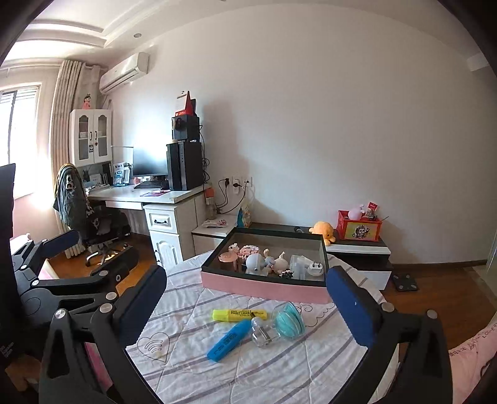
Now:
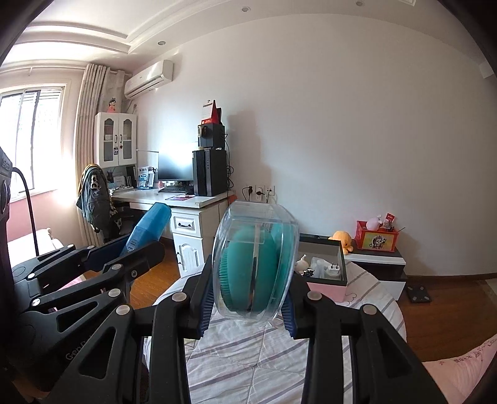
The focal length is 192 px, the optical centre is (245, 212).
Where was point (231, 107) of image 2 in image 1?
[207, 99]
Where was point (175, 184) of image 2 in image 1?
[150, 180]
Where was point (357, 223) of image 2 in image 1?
[339, 213]
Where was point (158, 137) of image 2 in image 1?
[133, 132]
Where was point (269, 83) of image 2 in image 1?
[245, 72]
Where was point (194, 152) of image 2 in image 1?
[168, 146]
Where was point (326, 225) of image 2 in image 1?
[306, 216]
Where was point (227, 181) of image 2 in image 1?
[203, 174]
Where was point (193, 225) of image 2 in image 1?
[169, 221]
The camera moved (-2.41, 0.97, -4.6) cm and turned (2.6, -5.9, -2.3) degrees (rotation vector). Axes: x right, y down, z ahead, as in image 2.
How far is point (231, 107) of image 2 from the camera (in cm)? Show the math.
In image 1: (207, 99)
Lens distortion: too large to triangulate
Depth by eye ≈ 157.6 cm
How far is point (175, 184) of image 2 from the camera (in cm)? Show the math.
In image 1: (150, 180)
Lens distortion: too large to triangulate
Depth by eye ≈ 189.6 cm
